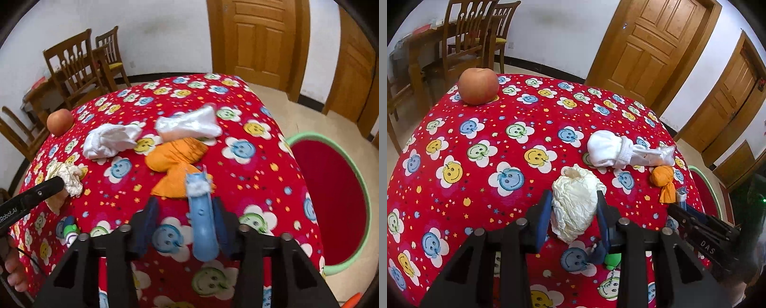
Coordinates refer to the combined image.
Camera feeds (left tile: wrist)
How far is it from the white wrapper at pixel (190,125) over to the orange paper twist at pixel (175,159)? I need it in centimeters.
Roughly 4.2 cm.
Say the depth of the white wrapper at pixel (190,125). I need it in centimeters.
Roughly 15.5 cm.
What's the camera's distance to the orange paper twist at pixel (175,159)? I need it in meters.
Roughly 0.138 m.
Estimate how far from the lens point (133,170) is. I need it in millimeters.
Roughly 161 mm.
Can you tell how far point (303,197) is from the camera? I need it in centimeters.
Roughly 11.1 cm.
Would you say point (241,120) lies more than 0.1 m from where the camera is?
Yes.
